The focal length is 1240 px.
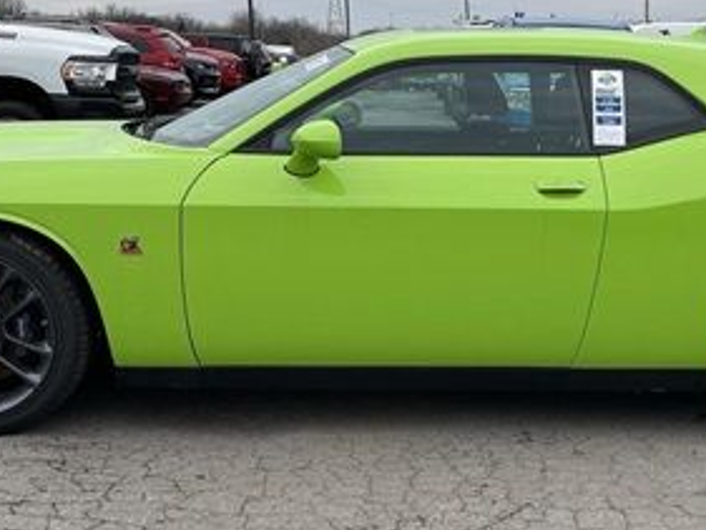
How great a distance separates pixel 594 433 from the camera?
4509 mm

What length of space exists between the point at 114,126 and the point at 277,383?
1.48 meters

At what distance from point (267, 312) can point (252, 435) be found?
507 mm

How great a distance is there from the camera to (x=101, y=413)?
187 inches

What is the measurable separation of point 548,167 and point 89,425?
1.90 meters

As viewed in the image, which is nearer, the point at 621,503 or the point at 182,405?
the point at 621,503

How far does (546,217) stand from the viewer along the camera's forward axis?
4.15 metres

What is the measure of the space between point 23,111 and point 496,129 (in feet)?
24.9

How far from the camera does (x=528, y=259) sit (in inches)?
164

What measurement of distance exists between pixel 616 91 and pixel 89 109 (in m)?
7.43

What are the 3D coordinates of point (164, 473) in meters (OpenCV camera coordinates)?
(-0.61, 0.68, 4.13)

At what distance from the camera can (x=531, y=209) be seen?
4.15 meters

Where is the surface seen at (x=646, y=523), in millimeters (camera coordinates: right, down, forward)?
(889, 782, 3703)

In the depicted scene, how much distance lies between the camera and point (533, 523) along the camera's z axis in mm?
3708

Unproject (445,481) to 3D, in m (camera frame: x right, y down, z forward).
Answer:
(0.31, 0.70, 4.05)

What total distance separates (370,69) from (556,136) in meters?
0.69

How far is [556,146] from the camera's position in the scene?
14.1ft

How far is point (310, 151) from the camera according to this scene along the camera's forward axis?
4122 millimetres

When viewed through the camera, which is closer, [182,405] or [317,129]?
[317,129]

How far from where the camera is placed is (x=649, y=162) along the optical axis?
423 cm
